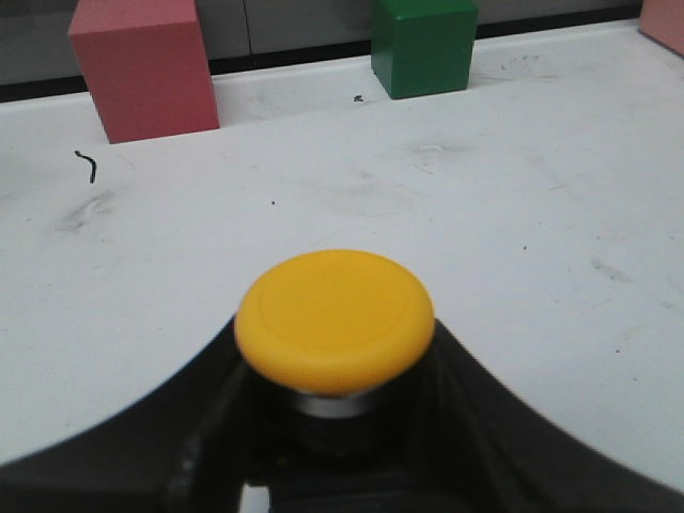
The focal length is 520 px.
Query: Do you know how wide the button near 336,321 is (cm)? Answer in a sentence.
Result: In reality, the button near 336,321 is 3.8 cm wide.
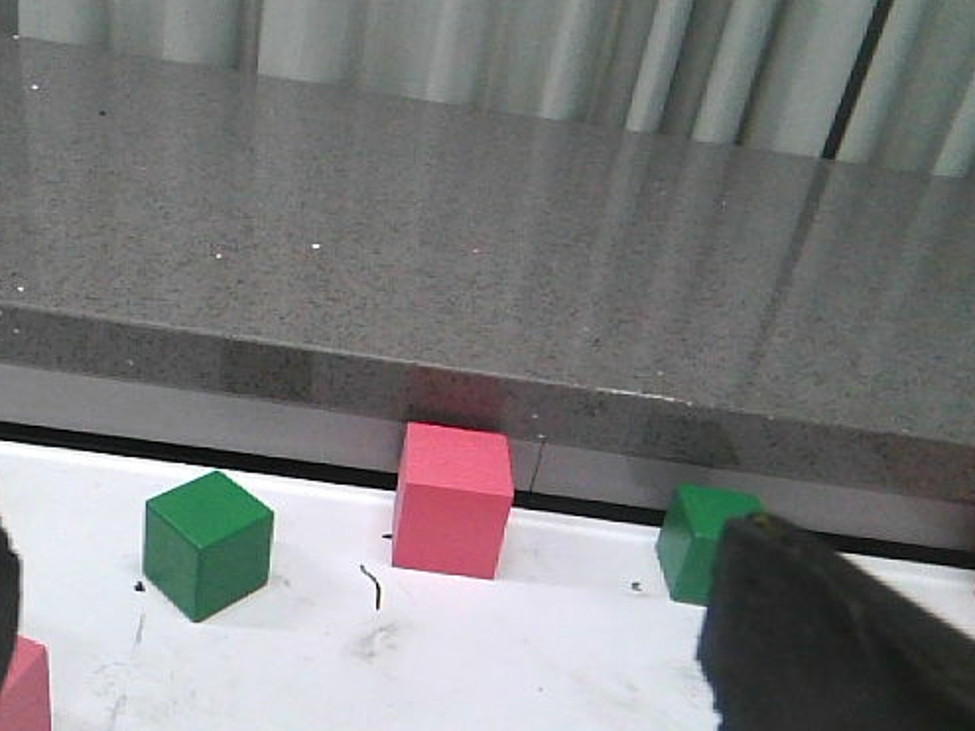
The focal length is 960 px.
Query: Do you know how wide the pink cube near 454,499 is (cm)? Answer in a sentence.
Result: In reality, the pink cube near 454,499 is 6.1 cm wide.
